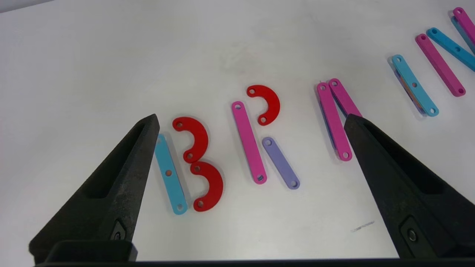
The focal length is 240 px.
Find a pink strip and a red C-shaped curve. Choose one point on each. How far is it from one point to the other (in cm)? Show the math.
Pink strip: pixel (248, 140), depth ≈ 36.3 cm
Red C-shaped curve: pixel (185, 123), depth ≈ 36.5 cm
Offset in the image plane ≈ 9.8 cm
Depth offset = 36.5 - 36.3 = 0.2 cm
Straight-line distance = sqrt(offset in the image plane^2 + depth offset^2) = sqrt(9.8^2 + 0.2^2) = 9.8 cm
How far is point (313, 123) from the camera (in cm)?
38.2
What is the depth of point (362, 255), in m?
0.34
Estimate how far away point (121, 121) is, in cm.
36.9
